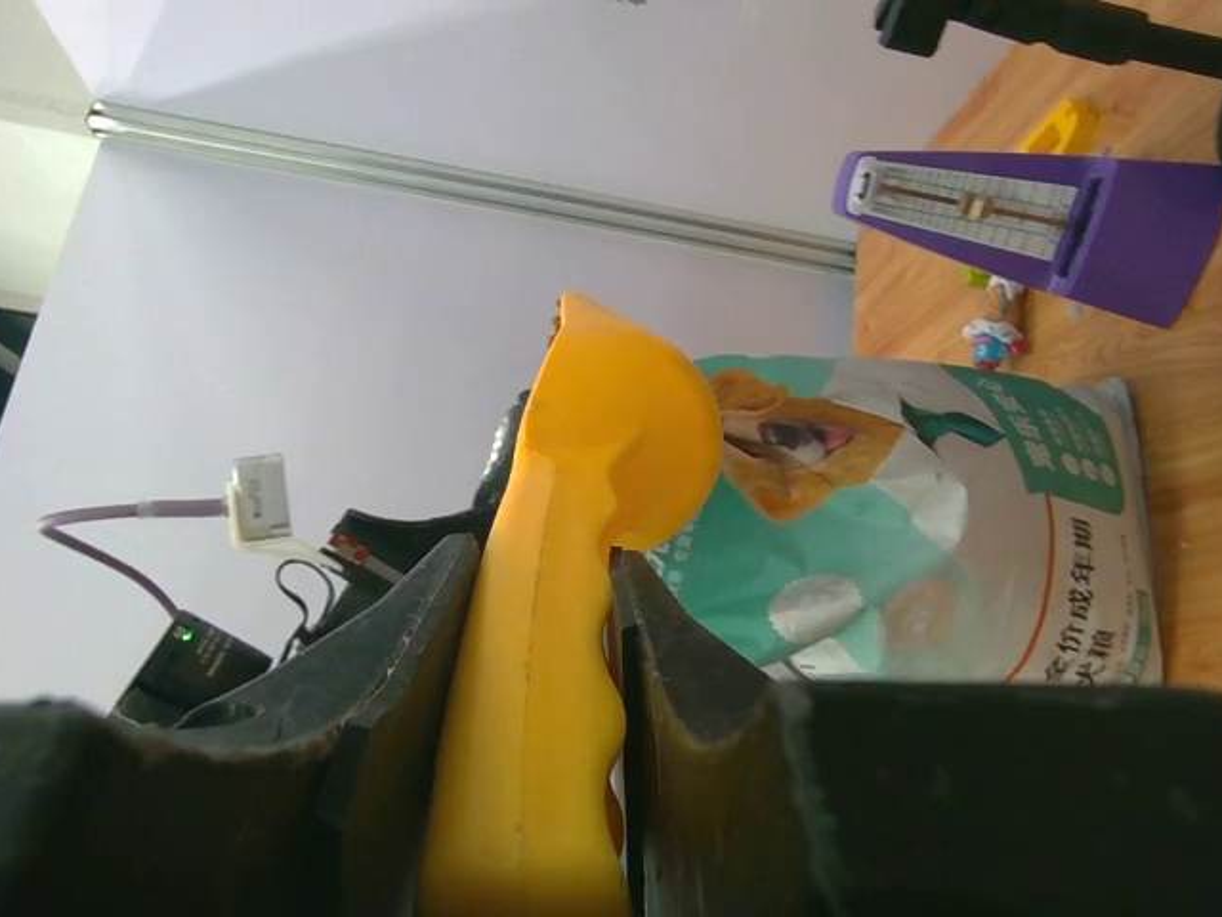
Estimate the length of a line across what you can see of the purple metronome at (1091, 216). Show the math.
True size: about 19.2 cm
Edges: (880, 153), (1211, 253)
Apparent size = sqrt((1211 - 880)^2 + (253 - 153)^2) = 346 px
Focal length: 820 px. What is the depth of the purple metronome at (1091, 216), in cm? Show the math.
Distance from the camera = focal length * true size / apparent size = 820 * 19.2 / 346 = 45.5 cm
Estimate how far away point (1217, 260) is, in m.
0.454
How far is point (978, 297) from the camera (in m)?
0.700
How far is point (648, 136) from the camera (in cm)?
90.5
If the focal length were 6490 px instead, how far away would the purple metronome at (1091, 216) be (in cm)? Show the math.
Distance from the camera = focal length * true size / apparent size = 6490 * 19.2 / 346 = 360.1 cm
